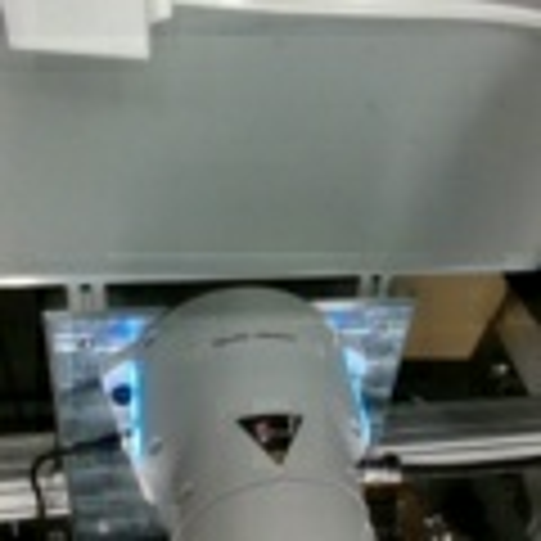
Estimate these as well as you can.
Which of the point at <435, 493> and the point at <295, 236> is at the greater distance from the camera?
The farther one is the point at <435, 493>.

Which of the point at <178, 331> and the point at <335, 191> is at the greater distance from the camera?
The farther one is the point at <178, 331>.

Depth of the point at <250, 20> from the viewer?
It's 24.8 centimeters away.

